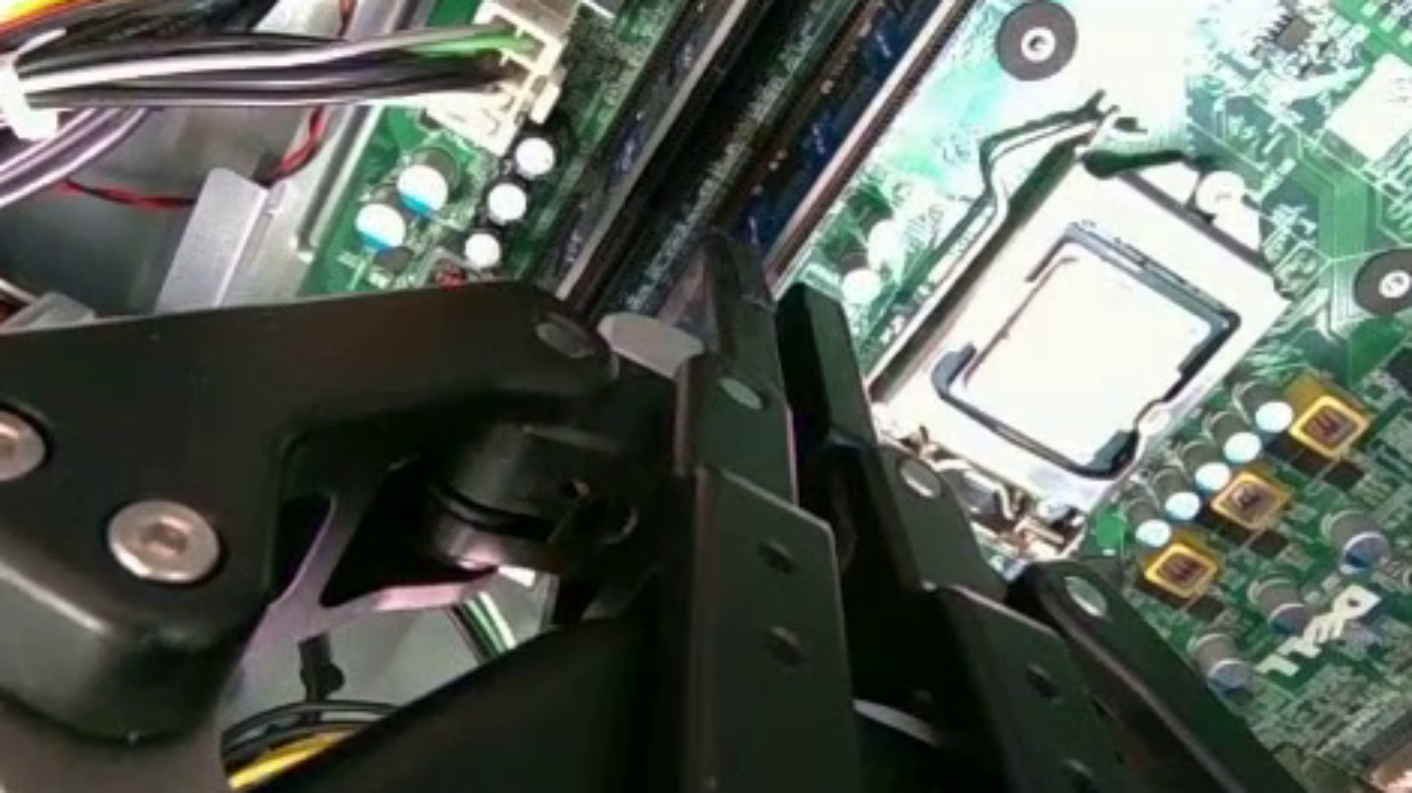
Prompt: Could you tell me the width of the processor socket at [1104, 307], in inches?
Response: Probably around 2.2 in.

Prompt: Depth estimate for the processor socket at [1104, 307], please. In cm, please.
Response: Estimated at 19.4 cm.

